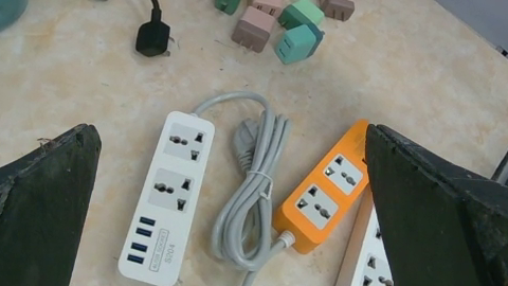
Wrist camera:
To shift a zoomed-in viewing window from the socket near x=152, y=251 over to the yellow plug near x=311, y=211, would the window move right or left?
Right.
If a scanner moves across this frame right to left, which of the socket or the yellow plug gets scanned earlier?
The yellow plug.
